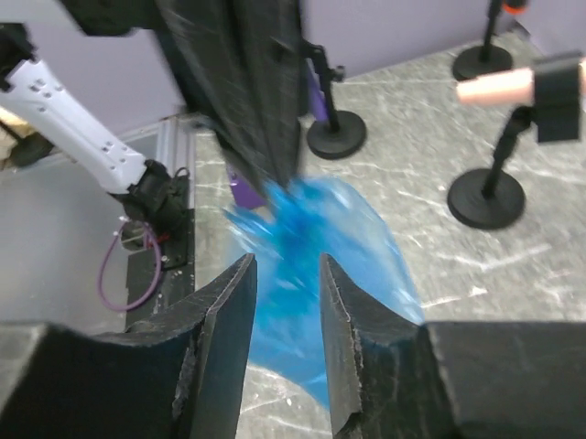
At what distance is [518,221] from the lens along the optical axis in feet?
1.737

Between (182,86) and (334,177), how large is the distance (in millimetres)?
481

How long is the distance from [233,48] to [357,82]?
67.1 cm

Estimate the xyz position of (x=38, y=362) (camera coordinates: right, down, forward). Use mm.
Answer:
(-24, 14, 33)

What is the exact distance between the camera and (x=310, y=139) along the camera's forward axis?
2.254ft

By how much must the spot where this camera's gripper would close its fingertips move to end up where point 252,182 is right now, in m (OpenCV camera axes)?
(-0.020, -0.037, 0.044)

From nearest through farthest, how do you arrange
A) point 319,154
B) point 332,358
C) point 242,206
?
point 332,358 → point 242,206 → point 319,154

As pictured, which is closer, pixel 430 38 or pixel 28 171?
pixel 430 38

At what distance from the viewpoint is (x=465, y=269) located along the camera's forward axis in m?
0.512

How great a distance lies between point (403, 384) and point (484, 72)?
0.779 meters

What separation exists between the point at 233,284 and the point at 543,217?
56.4cm

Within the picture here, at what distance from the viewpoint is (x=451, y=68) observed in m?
0.722

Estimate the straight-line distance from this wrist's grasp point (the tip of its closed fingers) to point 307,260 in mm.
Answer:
23

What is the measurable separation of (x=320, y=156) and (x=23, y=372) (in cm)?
66.3

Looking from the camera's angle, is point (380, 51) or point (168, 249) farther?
point (380, 51)

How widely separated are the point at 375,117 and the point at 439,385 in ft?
2.341

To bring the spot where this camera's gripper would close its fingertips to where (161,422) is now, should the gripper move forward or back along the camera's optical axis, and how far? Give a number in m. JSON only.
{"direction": "back", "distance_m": 0.089}

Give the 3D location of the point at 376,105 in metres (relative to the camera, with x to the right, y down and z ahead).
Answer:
(0.154, -0.223, 0.716)

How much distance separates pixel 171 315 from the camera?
0.280 feet

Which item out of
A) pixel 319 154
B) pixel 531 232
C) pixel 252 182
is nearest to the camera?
pixel 252 182

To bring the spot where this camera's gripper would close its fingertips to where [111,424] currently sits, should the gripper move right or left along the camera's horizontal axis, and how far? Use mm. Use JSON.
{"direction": "left", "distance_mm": 19}

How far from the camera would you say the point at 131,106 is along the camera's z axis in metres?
0.803

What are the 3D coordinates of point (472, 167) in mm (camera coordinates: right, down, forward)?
(286, -83, 595)

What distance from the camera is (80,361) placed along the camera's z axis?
0.039 metres

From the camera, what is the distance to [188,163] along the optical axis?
2.473 ft

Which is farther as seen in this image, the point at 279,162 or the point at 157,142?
the point at 157,142

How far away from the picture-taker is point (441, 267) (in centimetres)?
52.1
